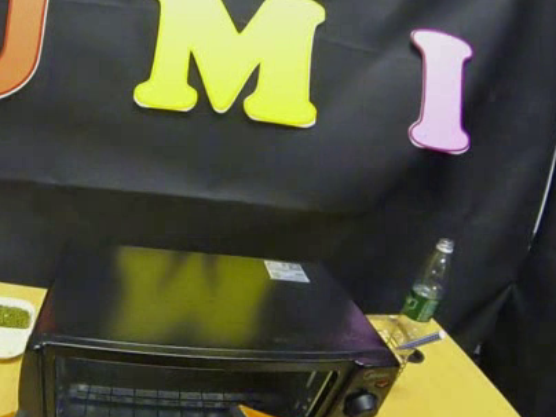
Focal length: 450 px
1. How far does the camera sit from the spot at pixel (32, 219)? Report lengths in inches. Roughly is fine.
26 inches
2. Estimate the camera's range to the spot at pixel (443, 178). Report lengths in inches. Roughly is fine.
36 inches
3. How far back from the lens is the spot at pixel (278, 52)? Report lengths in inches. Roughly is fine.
30 inches
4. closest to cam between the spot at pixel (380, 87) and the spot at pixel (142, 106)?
The spot at pixel (142, 106)
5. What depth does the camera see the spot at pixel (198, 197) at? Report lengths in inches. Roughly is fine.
30 inches
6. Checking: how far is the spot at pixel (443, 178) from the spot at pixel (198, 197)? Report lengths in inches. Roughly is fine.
21 inches
